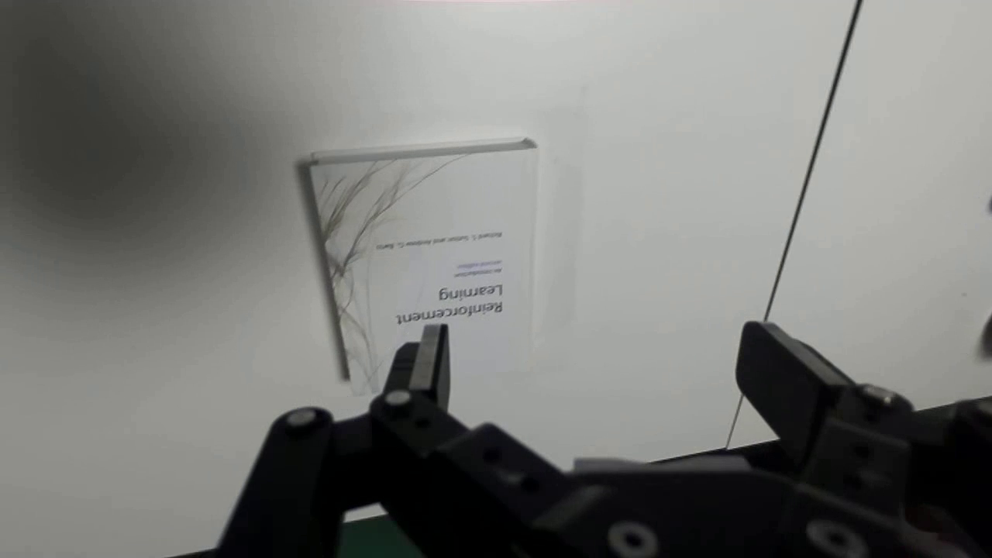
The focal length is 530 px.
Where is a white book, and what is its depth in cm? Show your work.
Pixel: (421, 208)
Opposite edges: (327, 274), (531, 260)
Size in pixels = √((531 − 327)² + (274 − 260)²) = 204 px
True size ≈ 17.9 cm
Distance from the camera = focal length × true size ÷ size in pixels = 530 × 17.9 ÷ 204 = 46.5 cm
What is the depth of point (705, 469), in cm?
8.9
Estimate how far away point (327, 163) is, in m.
0.40
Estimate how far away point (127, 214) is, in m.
0.42
